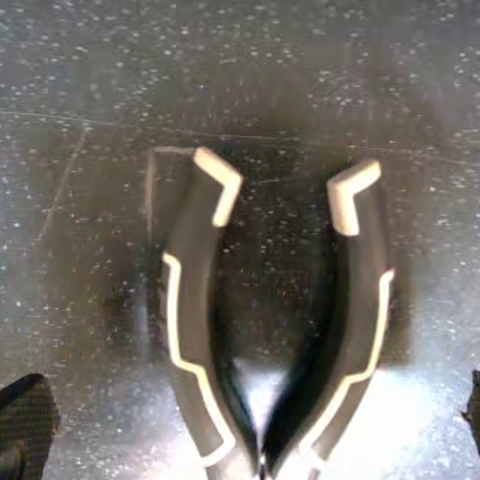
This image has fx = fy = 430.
(1) How far are the fingers' ends from the pliers? Tell me briefly.
Solution: roughly 25 mm
